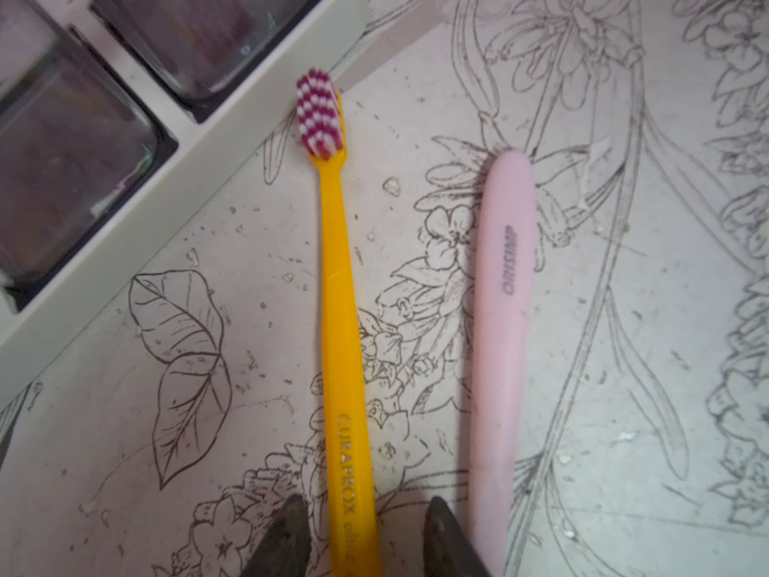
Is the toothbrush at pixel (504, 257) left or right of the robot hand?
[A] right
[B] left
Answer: [A]
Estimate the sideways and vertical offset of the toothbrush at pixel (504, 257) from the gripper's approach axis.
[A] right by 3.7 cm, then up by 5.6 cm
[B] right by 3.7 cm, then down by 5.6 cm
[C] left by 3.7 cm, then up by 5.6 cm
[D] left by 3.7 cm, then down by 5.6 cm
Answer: [A]
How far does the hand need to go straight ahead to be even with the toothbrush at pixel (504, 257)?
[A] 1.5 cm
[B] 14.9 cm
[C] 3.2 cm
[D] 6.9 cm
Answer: [C]
